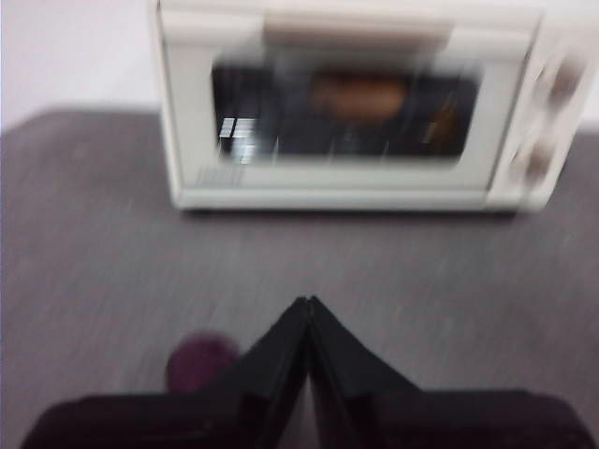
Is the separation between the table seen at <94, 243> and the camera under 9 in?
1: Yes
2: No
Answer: 2
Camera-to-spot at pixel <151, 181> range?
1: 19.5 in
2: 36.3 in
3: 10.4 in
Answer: 1
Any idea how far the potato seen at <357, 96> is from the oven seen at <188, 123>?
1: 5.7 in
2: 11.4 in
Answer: 1
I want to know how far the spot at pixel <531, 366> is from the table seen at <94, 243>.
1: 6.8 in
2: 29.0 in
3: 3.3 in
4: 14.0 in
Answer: 4
